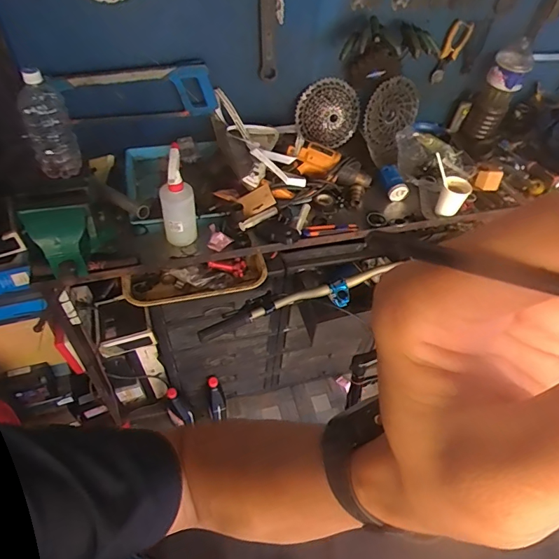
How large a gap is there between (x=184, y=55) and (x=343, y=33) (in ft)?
1.346

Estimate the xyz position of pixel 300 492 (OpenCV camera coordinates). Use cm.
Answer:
(1.1, 11.2, 22.6)

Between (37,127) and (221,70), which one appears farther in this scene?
(221,70)

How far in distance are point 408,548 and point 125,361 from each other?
42.34 inches

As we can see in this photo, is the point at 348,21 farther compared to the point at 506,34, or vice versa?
the point at 506,34

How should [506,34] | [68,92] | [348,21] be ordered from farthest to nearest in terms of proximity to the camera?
[506,34] > [348,21] > [68,92]

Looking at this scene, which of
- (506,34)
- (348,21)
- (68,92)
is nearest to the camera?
(68,92)

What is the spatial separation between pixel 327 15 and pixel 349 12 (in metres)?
0.061

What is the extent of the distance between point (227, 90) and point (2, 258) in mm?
734

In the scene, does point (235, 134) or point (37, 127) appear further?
point (235, 134)

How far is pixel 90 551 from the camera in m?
0.270

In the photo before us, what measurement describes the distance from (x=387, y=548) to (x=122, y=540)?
52.99 inches

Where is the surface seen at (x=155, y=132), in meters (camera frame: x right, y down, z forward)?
(-0.323, -0.383, 1.120)

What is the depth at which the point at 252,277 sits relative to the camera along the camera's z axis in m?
1.117

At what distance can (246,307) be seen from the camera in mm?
1056

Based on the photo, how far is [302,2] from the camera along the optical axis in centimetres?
101.9

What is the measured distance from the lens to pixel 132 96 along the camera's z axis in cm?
101.2

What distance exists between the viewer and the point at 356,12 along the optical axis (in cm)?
107.0

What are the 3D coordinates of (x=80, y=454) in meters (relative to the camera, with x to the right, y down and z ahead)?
(-0.130, 0.115, 0.282)

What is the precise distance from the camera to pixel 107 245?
936 millimetres

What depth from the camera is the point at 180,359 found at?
1.369 meters

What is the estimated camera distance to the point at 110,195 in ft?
3.202

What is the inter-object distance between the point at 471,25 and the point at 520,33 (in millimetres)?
169
